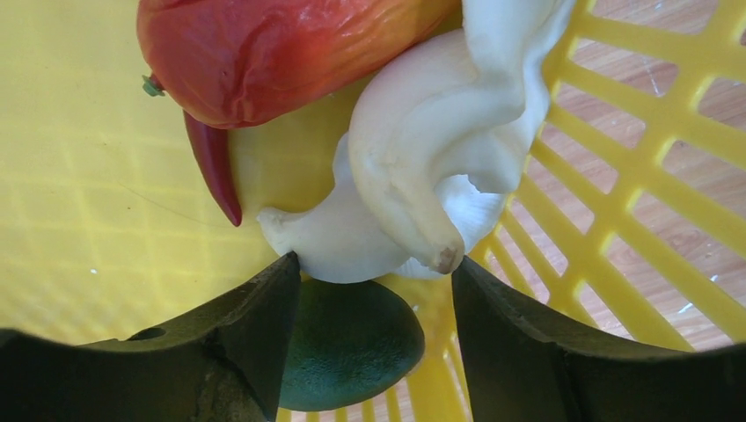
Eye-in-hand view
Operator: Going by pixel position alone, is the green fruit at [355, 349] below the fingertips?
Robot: Yes
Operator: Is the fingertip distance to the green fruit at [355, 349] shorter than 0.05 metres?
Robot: Yes
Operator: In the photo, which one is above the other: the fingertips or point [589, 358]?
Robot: The fingertips
